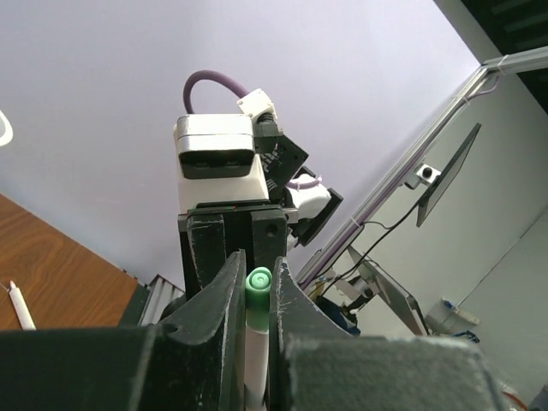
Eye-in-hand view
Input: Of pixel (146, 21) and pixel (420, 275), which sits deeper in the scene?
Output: Farther: pixel (420, 275)
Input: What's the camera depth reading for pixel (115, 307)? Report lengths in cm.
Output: Maybe 62 centimetres.
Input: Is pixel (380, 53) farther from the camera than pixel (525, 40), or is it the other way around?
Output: The more distant is pixel (525, 40).
